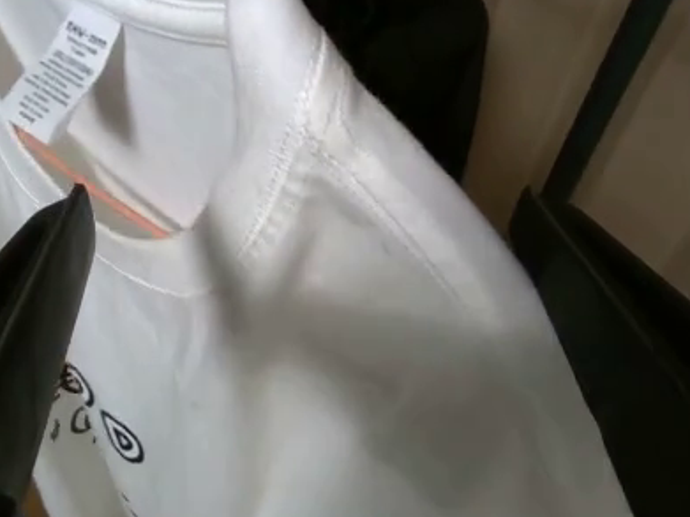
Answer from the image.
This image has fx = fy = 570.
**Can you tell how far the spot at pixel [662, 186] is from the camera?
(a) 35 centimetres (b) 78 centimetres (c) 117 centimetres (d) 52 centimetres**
(b)

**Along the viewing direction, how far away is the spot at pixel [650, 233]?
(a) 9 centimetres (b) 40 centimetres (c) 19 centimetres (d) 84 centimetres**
(d)

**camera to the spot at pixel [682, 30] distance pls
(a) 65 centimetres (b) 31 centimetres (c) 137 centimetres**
(a)

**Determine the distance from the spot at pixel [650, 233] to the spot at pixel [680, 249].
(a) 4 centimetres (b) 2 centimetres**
(a)

